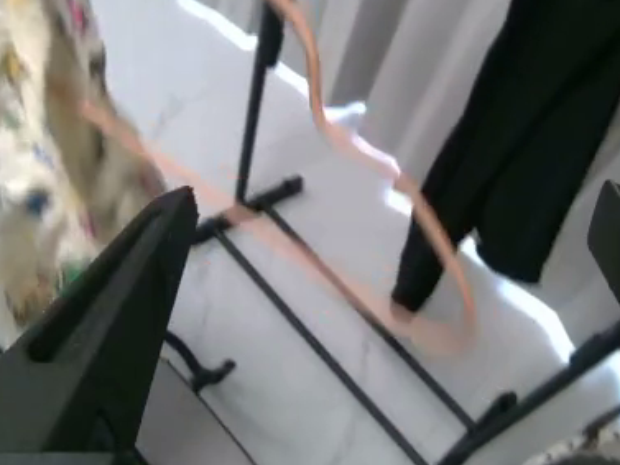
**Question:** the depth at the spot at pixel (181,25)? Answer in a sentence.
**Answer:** The z-distance from the camera to the spot at pixel (181,25) is 1.64 meters.

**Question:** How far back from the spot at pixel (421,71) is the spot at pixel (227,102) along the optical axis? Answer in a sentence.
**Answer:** How much farther the spot at pixel (227,102) is than the spot at pixel (421,71) from the camera: 0.24 meters.

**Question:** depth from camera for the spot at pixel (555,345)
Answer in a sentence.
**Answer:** Measured from the camera, the spot at pixel (555,345) is 1.25 meters away.

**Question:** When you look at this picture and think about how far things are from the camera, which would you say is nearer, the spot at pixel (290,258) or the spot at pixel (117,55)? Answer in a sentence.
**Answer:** Looking at the spot at pixel (290,258) and the spot at pixel (117,55), the camera sits closer to the spot at pixel (290,258).

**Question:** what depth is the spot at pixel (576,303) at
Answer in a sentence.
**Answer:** From the lens, the spot at pixel (576,303) is about 1.26 meters away.

